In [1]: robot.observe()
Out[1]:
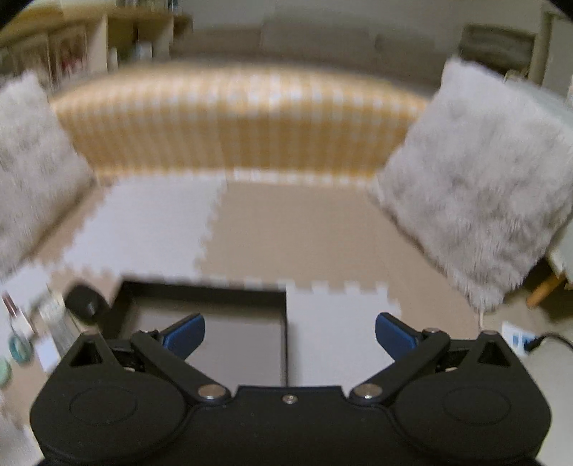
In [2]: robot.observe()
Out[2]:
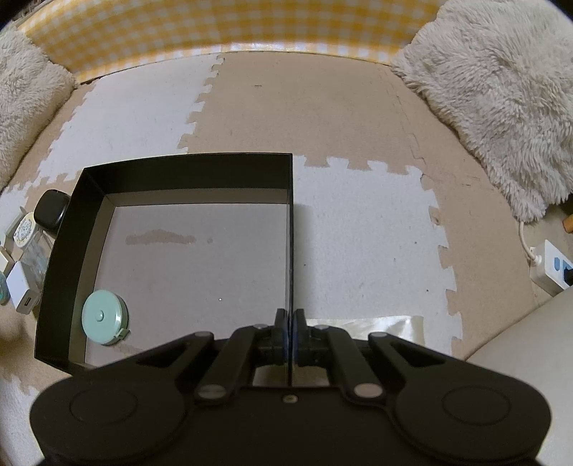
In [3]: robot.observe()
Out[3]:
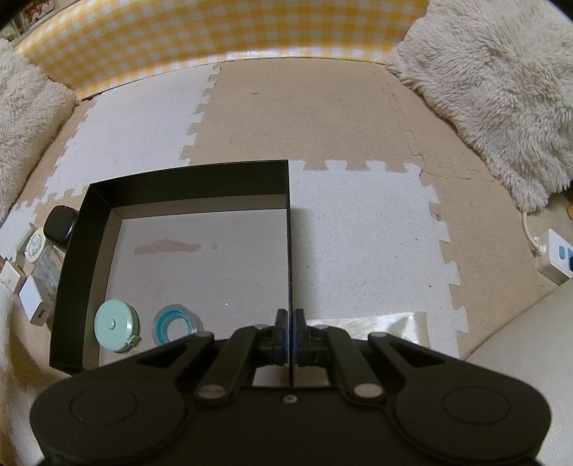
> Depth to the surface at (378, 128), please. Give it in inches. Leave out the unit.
12.5
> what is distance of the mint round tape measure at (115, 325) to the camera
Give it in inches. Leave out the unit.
7.8
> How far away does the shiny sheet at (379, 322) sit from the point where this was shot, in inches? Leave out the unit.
8.6
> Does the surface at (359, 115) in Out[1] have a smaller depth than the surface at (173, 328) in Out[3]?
no
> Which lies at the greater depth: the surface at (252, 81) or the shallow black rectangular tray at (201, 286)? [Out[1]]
surface at (252, 81)
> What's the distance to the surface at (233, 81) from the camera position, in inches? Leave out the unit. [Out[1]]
16.9
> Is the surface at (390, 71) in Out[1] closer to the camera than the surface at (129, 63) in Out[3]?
no
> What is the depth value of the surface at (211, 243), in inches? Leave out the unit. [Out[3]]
9.7
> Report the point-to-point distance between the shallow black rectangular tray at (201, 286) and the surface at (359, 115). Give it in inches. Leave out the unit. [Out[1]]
16.4
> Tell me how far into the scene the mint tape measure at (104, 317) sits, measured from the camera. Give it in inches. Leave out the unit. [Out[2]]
7.4
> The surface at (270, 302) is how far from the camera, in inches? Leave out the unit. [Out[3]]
8.8
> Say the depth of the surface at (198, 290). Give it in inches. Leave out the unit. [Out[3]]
9.0
